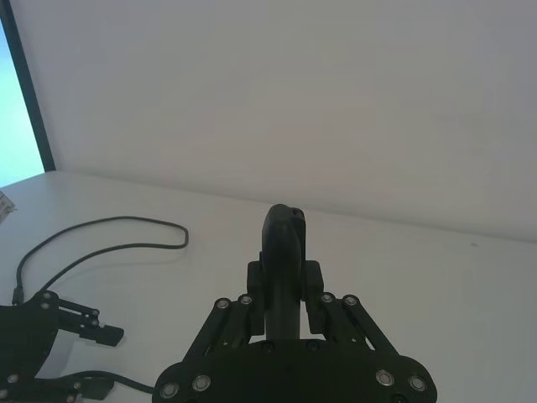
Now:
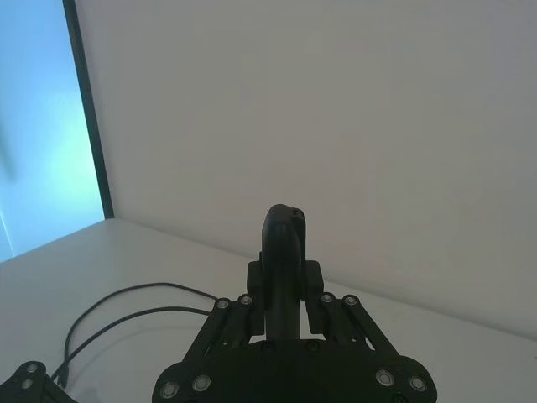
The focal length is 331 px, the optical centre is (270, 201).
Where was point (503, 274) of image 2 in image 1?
[445, 178]
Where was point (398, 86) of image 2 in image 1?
out of view
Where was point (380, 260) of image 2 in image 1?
[336, 180]
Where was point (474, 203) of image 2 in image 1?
[419, 112]
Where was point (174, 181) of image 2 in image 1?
[123, 120]
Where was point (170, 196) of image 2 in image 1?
[119, 137]
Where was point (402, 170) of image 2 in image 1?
[353, 84]
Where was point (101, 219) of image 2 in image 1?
[41, 172]
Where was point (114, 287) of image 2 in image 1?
[65, 225]
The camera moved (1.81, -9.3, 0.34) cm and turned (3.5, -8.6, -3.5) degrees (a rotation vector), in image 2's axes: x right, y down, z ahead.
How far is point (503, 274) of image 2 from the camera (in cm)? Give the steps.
Same point in image 1: (445, 178)
Lens distortion: small
Corrected for the turn = (445, 178) rotated by (-3.5, 8.6, 3.5) degrees = (515, 210)
Shift in y = 210 - 274 = -64 px
Pixels from centre = 210 - 201 = 9 px
Depth = (focal length * move down - pixels from centre * move ahead) / shift = (331 * (-9.3) - 9 * 0.34) / (-64) = (-3078.3 - 3.06) / (-64) = -3081.36 / (-64) = 48.1 cm
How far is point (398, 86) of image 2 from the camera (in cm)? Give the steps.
Same point in image 1: out of view, so can't triangulate
Depth by eye ~ 44.7 cm
